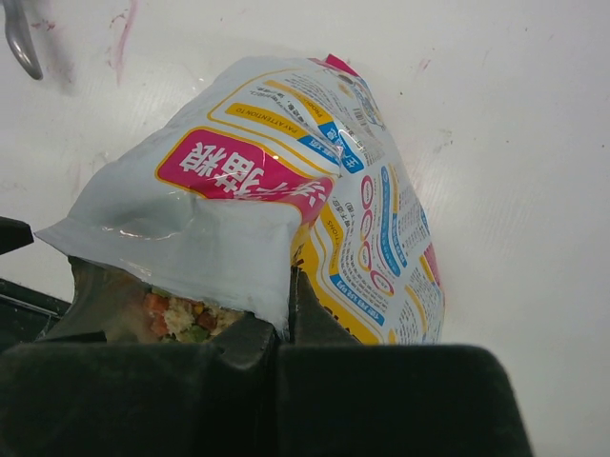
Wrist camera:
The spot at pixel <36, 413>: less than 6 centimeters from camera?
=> Yes.
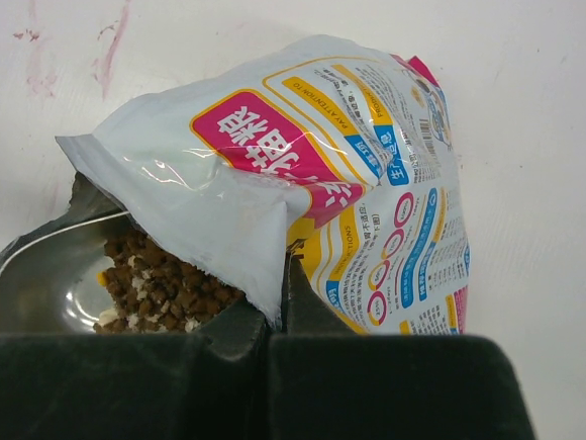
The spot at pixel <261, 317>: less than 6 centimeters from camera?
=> No.
